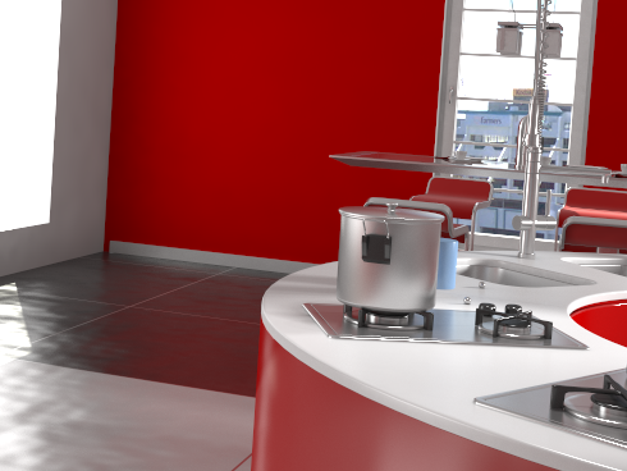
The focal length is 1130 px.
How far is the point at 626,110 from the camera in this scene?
7.63 metres

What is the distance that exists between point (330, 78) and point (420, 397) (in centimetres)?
668

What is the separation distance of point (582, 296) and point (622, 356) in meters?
0.63

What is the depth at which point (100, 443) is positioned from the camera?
4086mm

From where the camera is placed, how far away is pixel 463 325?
211cm

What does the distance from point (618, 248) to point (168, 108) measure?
14.2 ft

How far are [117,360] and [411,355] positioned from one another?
144 inches

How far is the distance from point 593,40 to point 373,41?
4.86ft

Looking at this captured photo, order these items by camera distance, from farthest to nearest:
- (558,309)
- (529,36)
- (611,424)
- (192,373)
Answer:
1. (529,36)
2. (192,373)
3. (558,309)
4. (611,424)

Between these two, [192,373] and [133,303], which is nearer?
[192,373]

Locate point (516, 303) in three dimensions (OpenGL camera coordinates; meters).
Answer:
(0.42, -0.14, -2.43)

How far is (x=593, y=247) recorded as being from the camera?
17.4 ft

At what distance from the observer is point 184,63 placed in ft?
27.6

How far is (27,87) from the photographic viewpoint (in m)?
7.80

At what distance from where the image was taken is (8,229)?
24.0 feet

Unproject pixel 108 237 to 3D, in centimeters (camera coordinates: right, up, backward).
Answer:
(-159, -2, -872)

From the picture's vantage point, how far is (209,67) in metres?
8.37

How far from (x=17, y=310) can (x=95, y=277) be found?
1.30 m

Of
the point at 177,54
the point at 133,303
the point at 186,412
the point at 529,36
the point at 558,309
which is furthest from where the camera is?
the point at 177,54

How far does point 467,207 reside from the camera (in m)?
6.64

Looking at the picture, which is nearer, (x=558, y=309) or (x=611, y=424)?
(x=611, y=424)

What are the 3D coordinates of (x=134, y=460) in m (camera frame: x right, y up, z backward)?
(-0.62, -0.77, -3.94)

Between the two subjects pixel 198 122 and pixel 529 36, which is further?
pixel 198 122
